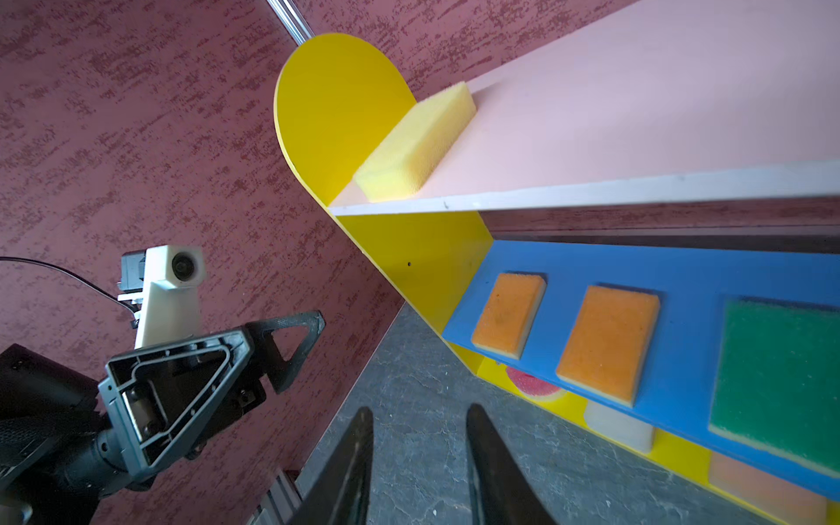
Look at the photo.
fingertips to the rectangular yellow foam sponge at pixel (x=392, y=176) - 7 inches
